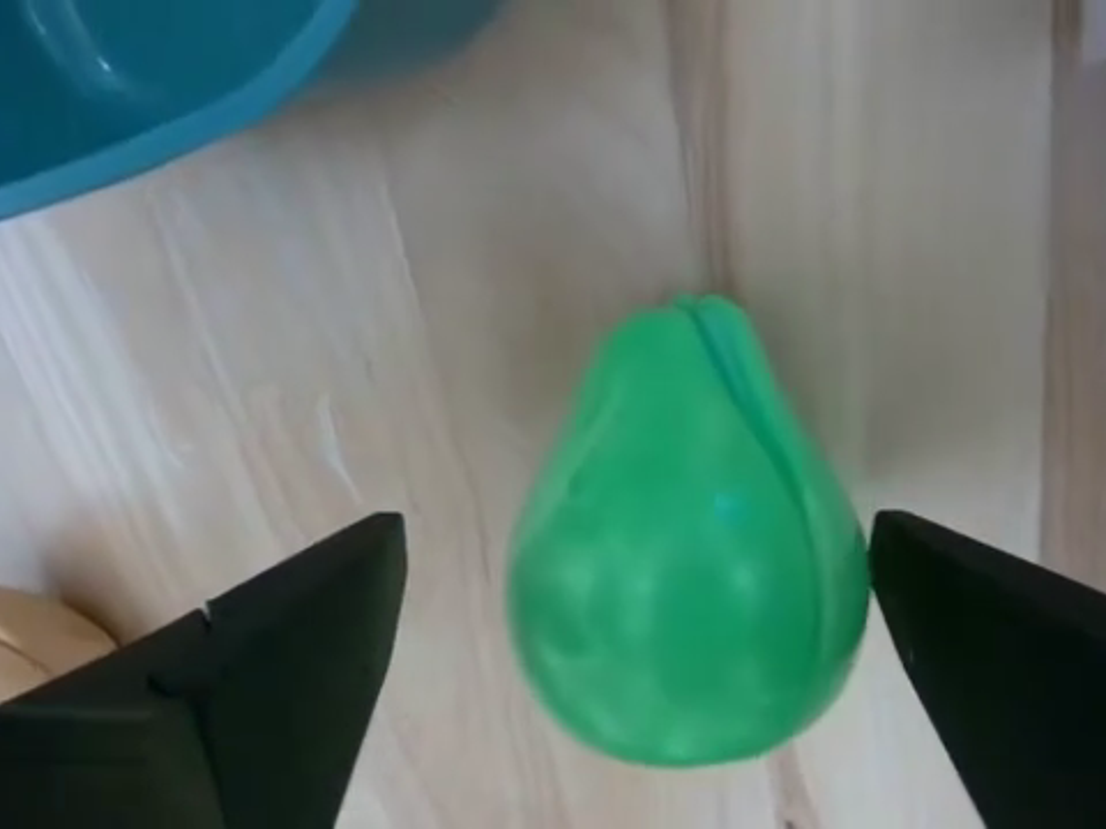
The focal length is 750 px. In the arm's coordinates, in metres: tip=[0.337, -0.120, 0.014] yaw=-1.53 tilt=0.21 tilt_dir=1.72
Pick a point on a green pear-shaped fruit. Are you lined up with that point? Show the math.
Green pear-shaped fruit: pixel (692, 563)
Where the gripper would land: (645, 554)
Gap right in the picture: about 0.007 m
Gap up in the picture: about 0.007 m
Picture right, in the arm's axes = (cos(yaw), sin(yaw)) = (cos(-1.53), sin(-1.53)) = (0.041, -0.999)
Picture up, in the arm's axes = (-sin(yaw), cos(yaw)) = (0.999, 0.041)
Move = gap right * picture right + gap up * picture up = 0.007 * (0.041, -0.999) + 0.007 * (0.999, 0.041) = (0.007, -0.007) m
New position = tip + move = (0.337, -0.120) + (0.007, -0.007) = (0.344, -0.127) m
Length of the move = sqrt(0.007^2 + (-0.007)^2) = 0.010 m
Lined up (within 0.02 m)? 0.010 < 0.02, so yes
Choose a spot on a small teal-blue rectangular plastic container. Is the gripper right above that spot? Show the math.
Small teal-blue rectangular plastic container: pixel (14, 102)
Where the gripper would land: (645, 554)
Gap right in the picture: about -0.094 m
Gap up in the picture: about 0.063 m
Picture right, in the arm's axes = (cos(yaw), sin(yaw)) = (cos(-1.53), sin(-1.53)) = (0.041, -0.999)
Picture up, in the arm's axes = (-sin(yaw), cos(yaw)) = (0.999, 0.041)
Move = gap right * picture right + gap up * picture up = -0.094 * (0.041, -0.999) + 0.063 * (0.999, 0.041) = (0.059, 0.096) m
New position = tip + move = (0.337, -0.120) + (0.059, 0.096) = (0.396, -0.024) m
Length of the move = sqrt(0.059^2 + 0.096^2) = 0.113 m
Lined up (within 0.02 m)? 0.113 >= 0.02, so no
